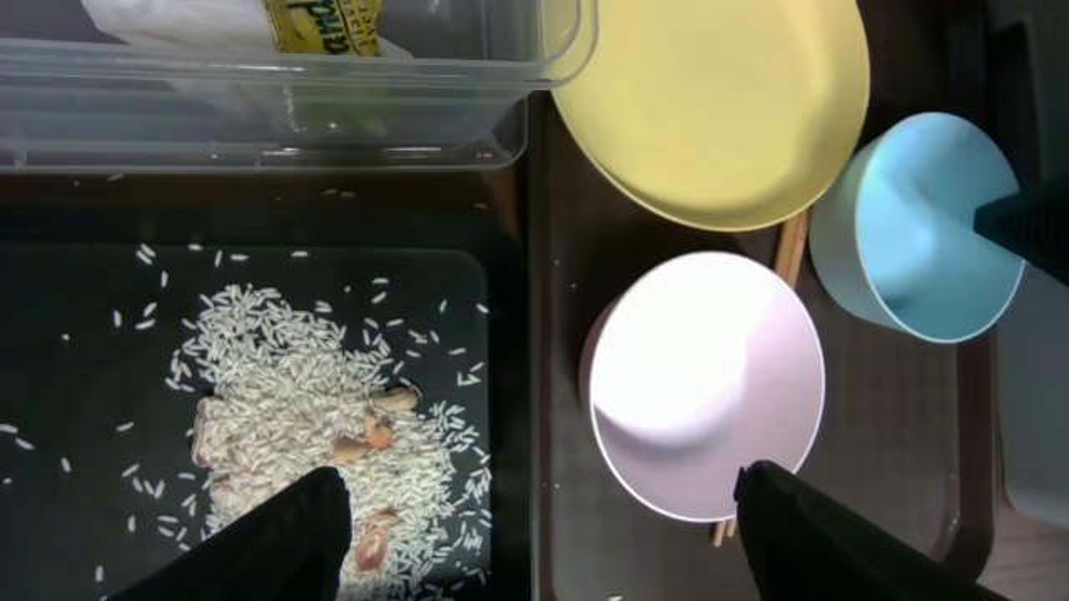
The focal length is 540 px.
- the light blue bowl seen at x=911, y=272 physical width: 11.3cm
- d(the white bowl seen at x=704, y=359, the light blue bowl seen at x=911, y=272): 14.4cm
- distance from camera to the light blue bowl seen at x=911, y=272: 31.8cm
